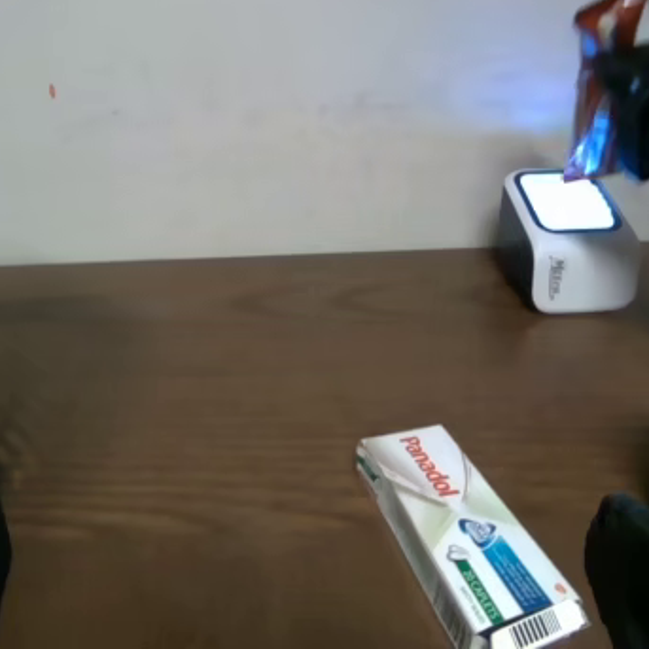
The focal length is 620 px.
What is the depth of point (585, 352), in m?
0.457
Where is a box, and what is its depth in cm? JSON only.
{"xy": [504, 598], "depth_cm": 25.0}
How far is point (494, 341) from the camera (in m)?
0.474
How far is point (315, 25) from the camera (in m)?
0.533
